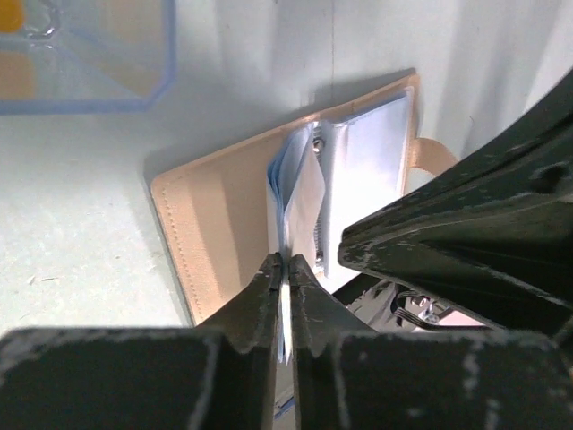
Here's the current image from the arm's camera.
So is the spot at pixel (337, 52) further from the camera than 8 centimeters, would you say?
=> yes
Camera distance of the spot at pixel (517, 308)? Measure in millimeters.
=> 133 millimeters
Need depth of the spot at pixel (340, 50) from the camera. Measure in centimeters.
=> 16.9 centimeters
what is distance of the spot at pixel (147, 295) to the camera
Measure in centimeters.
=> 15.9 centimeters
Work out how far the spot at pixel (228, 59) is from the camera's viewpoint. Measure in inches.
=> 5.4 inches
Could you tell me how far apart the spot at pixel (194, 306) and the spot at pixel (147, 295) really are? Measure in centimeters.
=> 2.6 centimeters
